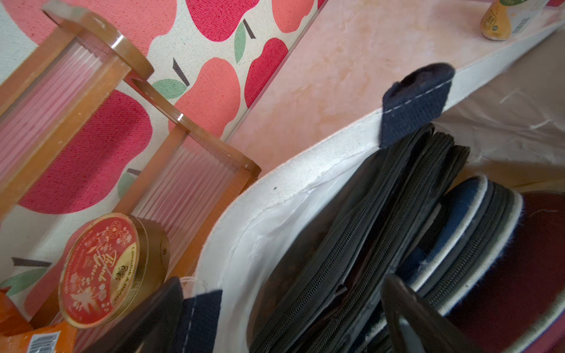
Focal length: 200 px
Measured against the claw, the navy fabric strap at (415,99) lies right.
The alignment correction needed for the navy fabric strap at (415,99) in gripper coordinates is 6.2 centimeters to the right and 7.5 centimeters up.
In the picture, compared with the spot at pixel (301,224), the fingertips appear lower.
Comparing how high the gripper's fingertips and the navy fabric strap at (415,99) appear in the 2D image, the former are lower.
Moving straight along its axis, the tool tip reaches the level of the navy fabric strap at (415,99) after 3.2 centimeters.
